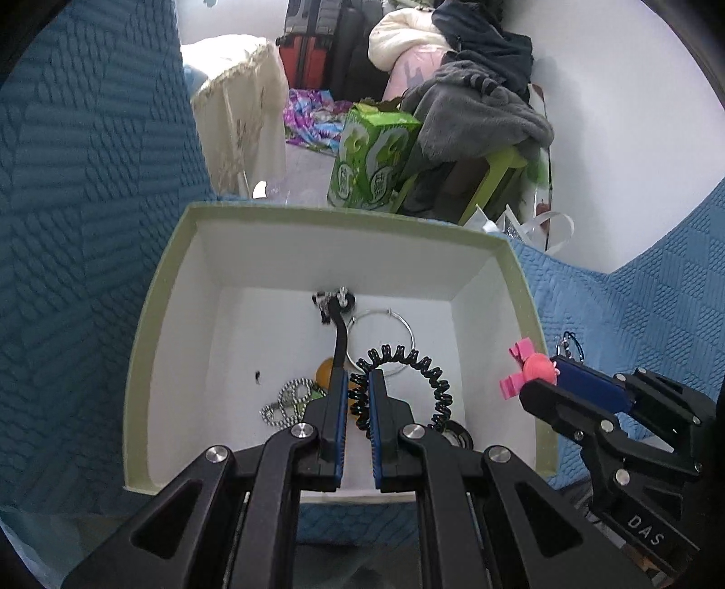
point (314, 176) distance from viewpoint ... 38 inches
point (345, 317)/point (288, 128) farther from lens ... Point (288, 128)
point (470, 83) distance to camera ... 19 inches
